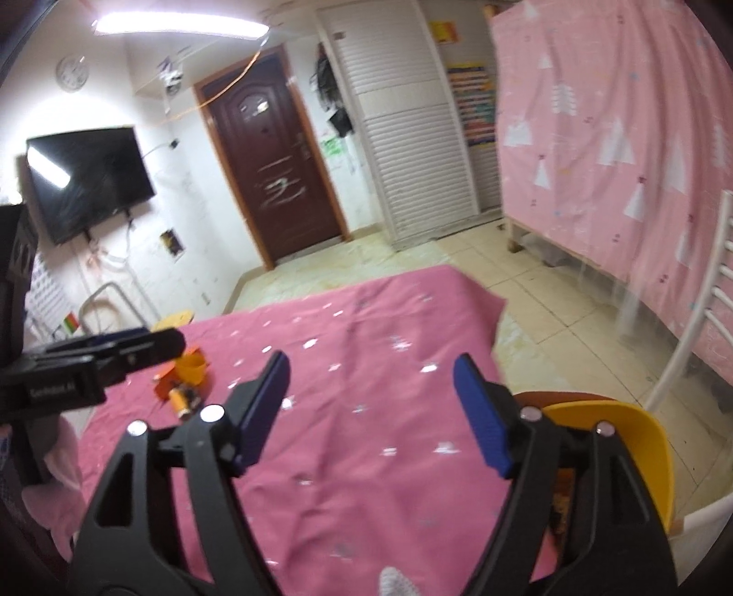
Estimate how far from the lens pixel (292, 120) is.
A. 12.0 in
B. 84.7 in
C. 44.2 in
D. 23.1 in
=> B
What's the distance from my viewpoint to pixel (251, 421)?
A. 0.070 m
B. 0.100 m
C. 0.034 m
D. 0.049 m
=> A
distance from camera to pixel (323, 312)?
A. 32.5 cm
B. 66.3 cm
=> A
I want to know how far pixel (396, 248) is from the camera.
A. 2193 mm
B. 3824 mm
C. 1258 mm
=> A
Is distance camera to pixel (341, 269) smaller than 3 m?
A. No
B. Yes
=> B
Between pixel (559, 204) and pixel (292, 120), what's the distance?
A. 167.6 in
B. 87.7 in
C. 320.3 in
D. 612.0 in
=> B
